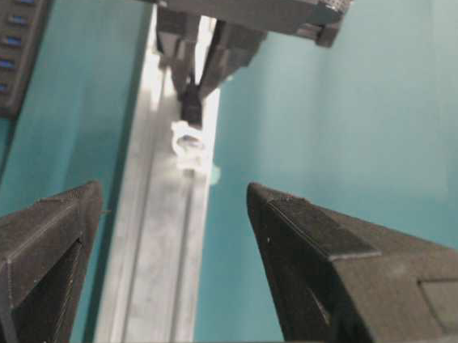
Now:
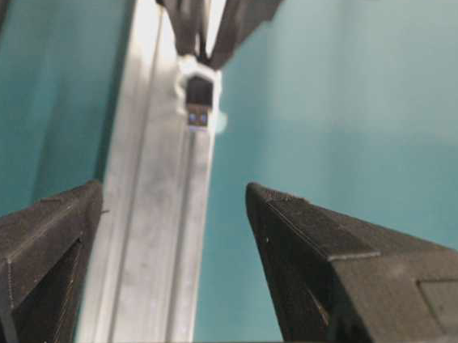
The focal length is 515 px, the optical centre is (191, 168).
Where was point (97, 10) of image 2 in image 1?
[108, 79]
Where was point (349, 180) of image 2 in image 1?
hidden
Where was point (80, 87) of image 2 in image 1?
[93, 145]
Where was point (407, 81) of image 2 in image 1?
[376, 138]
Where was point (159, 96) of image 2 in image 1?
[161, 154]
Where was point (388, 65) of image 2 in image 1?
[360, 124]
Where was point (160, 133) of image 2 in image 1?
[162, 185]
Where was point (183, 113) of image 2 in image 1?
[181, 168]
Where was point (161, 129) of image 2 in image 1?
[163, 182]
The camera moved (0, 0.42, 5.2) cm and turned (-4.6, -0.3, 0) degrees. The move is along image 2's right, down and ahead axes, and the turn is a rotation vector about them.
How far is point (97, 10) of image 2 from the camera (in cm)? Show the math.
Same point in image 1: (108, 79)
Lens distortion: small
With the camera's turn undone = (108, 79) rotated by (4.6, 0.3, 0) degrees = (109, 36)
Shift in y = 36 - 10 = 26 px
Pixels from centre = 36 - 168 = -132 px
Depth = (focal length * move down - pixels from centre * move ahead) / shift = (515 * 0.42 - (-132) * 5.2) / 26 = (216.3 - (-686.4)) / 26 = 902.7 / 26 = 34.7 cm
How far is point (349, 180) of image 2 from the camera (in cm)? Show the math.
Same point in image 1: hidden, so can't triangulate
Depth ~ 33.6 cm
